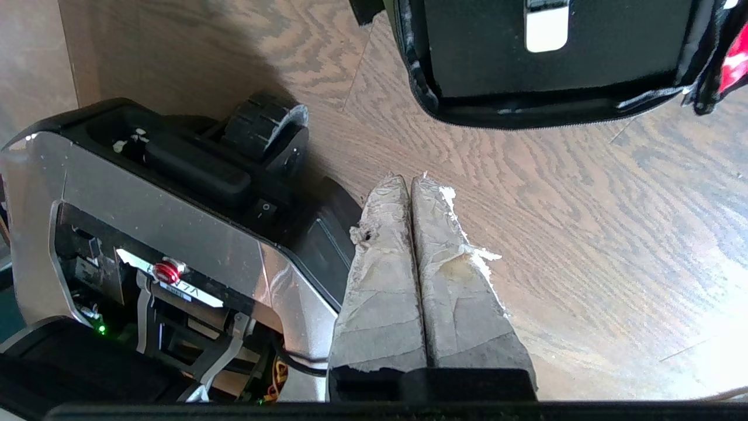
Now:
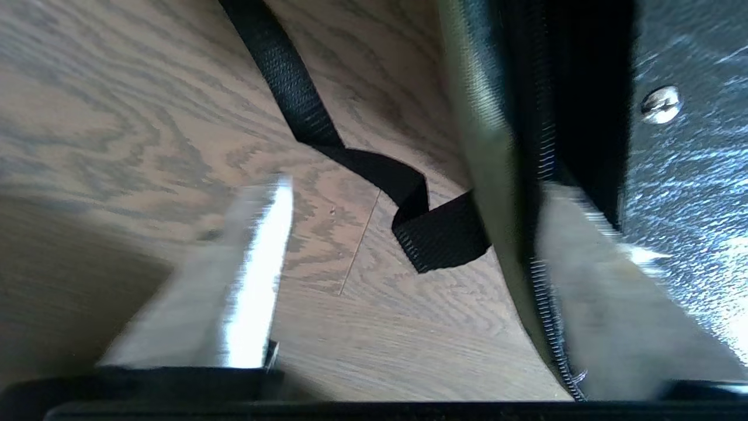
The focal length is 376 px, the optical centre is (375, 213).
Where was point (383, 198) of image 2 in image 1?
[373, 34]
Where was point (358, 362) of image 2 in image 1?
[350, 175]
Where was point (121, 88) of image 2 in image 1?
out of view
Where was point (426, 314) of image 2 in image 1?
[397, 136]
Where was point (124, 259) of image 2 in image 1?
[213, 67]
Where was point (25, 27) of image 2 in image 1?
out of view
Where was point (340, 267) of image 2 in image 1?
[343, 88]
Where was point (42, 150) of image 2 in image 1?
out of view
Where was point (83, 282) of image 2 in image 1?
[186, 83]
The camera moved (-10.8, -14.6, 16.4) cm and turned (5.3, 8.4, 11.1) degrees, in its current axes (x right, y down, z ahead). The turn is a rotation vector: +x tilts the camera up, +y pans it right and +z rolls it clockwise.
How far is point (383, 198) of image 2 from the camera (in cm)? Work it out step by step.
Match in image 1: (373, 34)
Lens distortion: small
Without the rotation = (373, 34) rotated by (-5.3, -8.4, -11.1) degrees = (288, 81)
Shift in y = 81 - 198 = -117 px
Pixels from centre = 81 - 213 = -132 px
Depth = (focal length × move down - pixels from centre × move ahead) / shift = (376 × (-14.6) - (-132) × 16.4) / (-117) = (-5489.6 - (-2164.8)) / (-117) = -3324.8 / (-117) = 28.4 cm
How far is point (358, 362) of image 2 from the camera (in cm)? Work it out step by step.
Match in image 1: (350, 175)
Lens distortion: small
Without the rotation = (350, 175) rotated by (-5.3, -8.4, -11.1) degrees = (291, 220)
Shift in y = 220 - 362 = -142 px
Pixels from centre = 220 - 213 = 7 px
Depth = (focal length × move down - pixels from centre × move ahead) / shift = (376 × (-14.6) - 7 × 16.4) / (-142) = (-5489.6 - 114.8) / (-142) = -5604.4 / (-142) = 39.5 cm
